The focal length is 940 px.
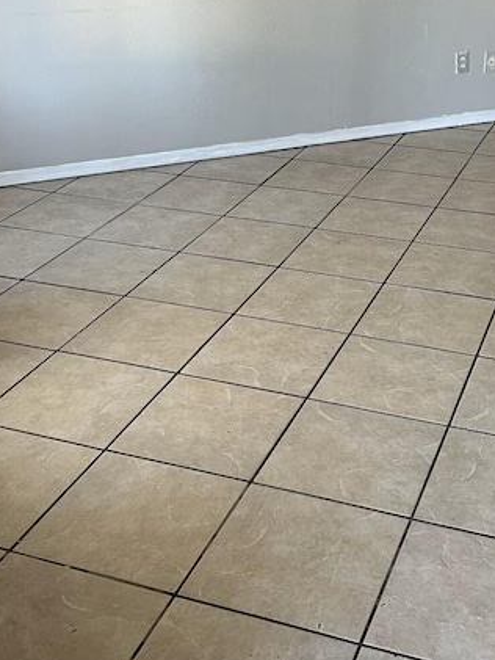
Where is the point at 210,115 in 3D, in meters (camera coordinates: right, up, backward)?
(-0.17, 0.97, -4.19)

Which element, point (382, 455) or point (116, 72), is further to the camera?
point (116, 72)

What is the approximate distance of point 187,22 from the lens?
13.0ft

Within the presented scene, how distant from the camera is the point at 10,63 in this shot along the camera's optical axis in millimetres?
3796

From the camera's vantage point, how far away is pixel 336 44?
4.21 metres

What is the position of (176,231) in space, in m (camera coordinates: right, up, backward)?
(-0.27, 0.37, -3.51)

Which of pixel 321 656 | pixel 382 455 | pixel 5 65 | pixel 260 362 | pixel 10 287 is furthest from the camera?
pixel 5 65

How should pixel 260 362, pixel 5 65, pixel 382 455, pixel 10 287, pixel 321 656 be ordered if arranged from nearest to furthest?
pixel 321 656, pixel 382 455, pixel 260 362, pixel 10 287, pixel 5 65

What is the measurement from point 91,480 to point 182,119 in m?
2.34

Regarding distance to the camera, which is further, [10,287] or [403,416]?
[10,287]

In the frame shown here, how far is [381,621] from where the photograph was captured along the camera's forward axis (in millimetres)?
1784

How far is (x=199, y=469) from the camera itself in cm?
220

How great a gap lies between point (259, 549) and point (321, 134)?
2814 millimetres

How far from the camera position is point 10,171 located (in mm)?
4000

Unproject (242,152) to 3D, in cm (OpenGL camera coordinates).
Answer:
(-3, 82, -429)

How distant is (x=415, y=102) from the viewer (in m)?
4.50

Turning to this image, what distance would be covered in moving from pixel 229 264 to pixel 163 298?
0.32 meters

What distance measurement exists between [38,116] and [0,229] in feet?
2.07

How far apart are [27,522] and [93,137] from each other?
2.36 m

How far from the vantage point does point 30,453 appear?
229 centimetres

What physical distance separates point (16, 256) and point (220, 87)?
4.36 feet

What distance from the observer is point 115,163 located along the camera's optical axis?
415 cm

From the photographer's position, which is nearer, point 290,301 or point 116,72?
point 290,301
